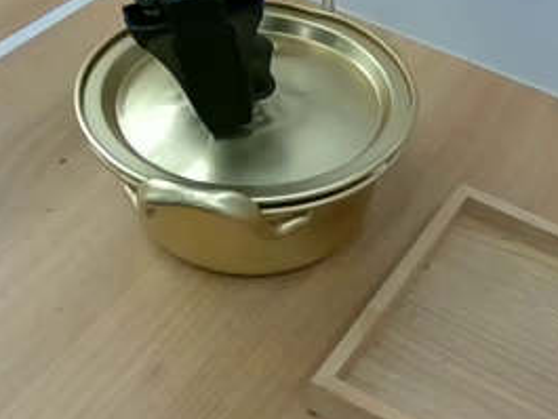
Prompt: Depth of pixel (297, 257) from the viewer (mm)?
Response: The z-distance from the camera to pixel (297, 257) is 428 millimetres.

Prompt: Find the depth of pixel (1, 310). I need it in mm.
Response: Along the camera's viewing axis, pixel (1, 310) is 425 millimetres out.

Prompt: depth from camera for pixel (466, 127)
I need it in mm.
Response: In camera coordinates, pixel (466, 127) has a depth of 530 millimetres.

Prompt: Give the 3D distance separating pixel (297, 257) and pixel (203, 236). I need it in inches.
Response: The distance of pixel (297, 257) from pixel (203, 236) is about 2.0 inches.

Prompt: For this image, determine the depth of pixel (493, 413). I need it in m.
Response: Pixel (493, 413) appears at a camera distance of 0.366 metres.

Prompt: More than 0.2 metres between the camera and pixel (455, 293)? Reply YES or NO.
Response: YES.

